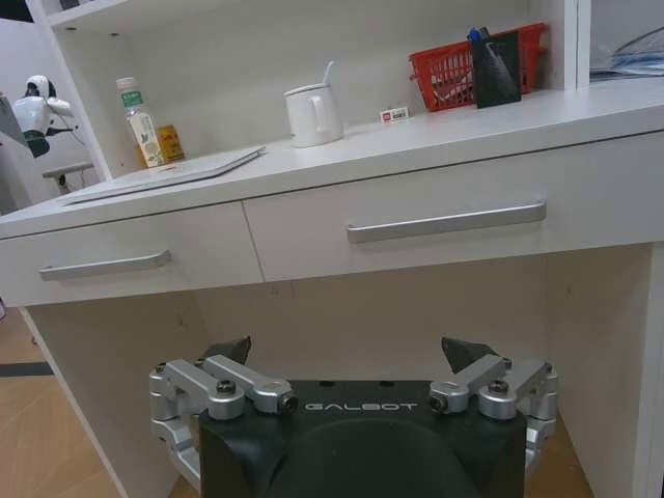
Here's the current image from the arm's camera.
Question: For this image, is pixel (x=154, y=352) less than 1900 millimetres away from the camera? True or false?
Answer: true

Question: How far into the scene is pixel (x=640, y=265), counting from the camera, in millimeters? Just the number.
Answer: 504

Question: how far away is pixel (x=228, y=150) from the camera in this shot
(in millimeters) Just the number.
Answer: 971

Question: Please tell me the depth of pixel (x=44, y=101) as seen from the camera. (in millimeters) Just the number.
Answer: 2936

